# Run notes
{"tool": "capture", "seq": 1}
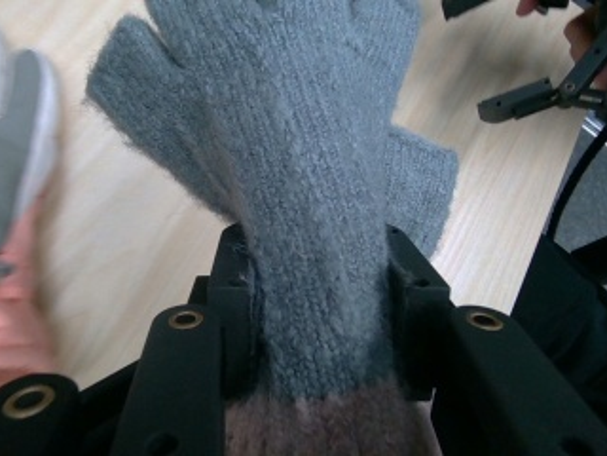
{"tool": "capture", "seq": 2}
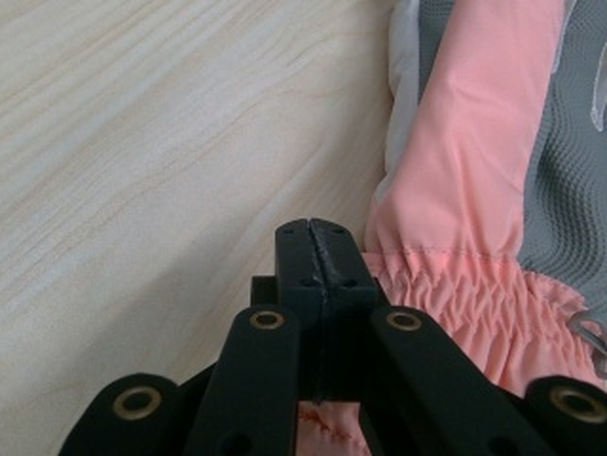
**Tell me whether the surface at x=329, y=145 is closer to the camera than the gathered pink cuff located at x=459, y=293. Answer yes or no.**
No

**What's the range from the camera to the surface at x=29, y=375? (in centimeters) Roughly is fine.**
11 centimeters

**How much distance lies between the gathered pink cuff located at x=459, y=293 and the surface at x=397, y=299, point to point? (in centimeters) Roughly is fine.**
2 centimeters

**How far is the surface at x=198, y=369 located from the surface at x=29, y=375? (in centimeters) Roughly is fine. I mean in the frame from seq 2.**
5 centimeters

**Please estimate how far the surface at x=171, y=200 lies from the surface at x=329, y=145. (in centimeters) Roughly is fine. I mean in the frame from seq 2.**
6 centimeters

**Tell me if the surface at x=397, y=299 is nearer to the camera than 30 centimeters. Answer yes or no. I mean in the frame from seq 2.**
Yes

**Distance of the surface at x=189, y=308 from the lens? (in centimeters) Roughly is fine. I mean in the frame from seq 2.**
13 centimeters

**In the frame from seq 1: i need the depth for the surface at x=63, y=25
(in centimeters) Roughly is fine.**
25 centimeters

